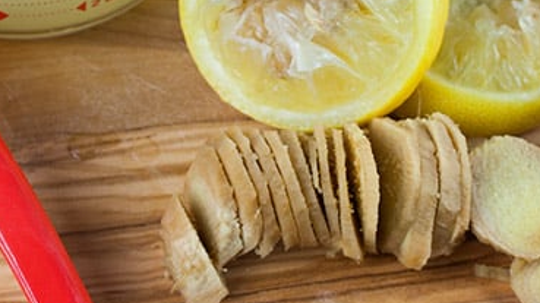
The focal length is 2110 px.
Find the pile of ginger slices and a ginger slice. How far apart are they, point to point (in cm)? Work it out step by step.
Pile of ginger slices: at (401, 210), depth ≈ 46.0 cm
Ginger slice: at (425, 205), depth ≈ 45.5 cm
Difference across the image ≈ 0.5 cm
Depth difference = 46.0 − 45.5 = 0.5 cm
Total distance = √(difference across the image² + depth difference²) = √(0.5² + 0.5²) = 0.7 cm
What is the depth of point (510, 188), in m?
0.46
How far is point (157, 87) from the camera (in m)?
0.49
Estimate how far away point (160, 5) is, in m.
0.51
